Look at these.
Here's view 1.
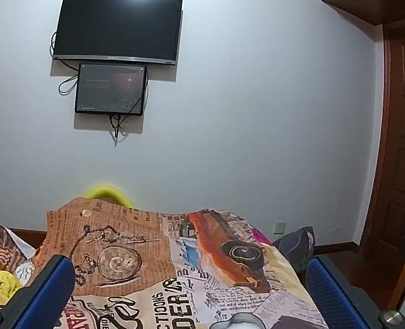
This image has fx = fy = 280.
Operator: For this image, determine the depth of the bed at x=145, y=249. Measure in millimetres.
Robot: 779
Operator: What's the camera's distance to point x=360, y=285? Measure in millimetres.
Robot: 1611
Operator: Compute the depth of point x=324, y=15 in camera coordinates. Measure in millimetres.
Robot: 1757
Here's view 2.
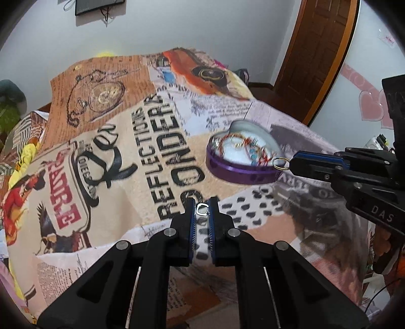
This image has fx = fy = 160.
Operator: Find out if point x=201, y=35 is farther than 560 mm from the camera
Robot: yes
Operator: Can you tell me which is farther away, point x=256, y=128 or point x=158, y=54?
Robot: point x=158, y=54
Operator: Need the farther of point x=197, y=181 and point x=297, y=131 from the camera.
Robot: point x=297, y=131
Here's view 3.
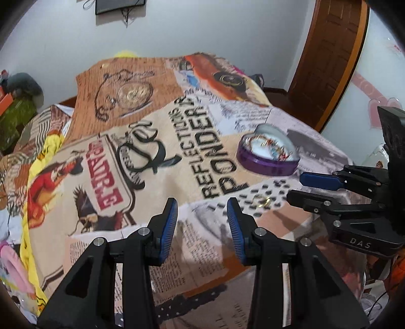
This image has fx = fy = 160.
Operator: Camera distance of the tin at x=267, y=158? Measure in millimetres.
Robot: 203
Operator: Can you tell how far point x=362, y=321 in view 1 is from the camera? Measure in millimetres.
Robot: 67
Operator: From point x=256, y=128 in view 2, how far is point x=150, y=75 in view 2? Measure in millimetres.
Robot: 400
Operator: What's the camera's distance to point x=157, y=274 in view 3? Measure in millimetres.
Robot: 122
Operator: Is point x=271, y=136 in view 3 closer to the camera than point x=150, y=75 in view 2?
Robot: yes
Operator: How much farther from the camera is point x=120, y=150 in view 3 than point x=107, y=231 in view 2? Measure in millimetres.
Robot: 100
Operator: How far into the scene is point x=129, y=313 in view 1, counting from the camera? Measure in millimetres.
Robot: 473
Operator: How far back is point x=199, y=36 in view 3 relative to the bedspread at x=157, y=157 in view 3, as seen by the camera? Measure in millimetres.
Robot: 823
